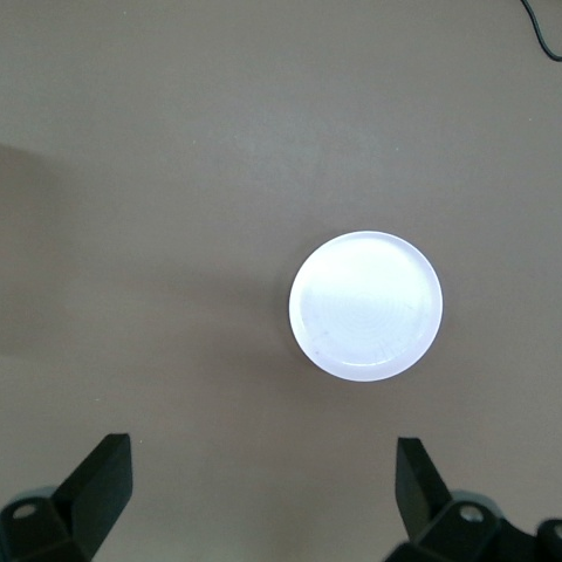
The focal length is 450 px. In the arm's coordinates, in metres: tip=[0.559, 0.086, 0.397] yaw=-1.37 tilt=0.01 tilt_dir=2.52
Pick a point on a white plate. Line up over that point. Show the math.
White plate: at (367, 299)
Going straight down, the gripper lands at: (289, 291)
Gap right in the picture ~ 0.096 m
Gap up in the picture ~ -0.010 m
Picture right, in the arm's axes = (cos(yaw), sin(yaw)) = (cos(-1.37), sin(-1.37)) = (0.199, -0.980)
Picture up, in the arm's axes = (-sin(yaw), cos(yaw)) = (0.980, 0.199)
Move = gap right * picture right + gap up * picture up = 0.096 * (0.199, -0.980) + (-0.010) * (0.980, 0.199) = (0.009, -0.096) m
Goal = tip + move = (0.559, 0.086) + (0.009, -0.096) = (0.568, -0.010) m
Distance to move = sqrt(0.009**2 + (-0.096)**2) = 0.096 m
Lined up already (within 0.02 m)? 0.096 >= 0.02, so no
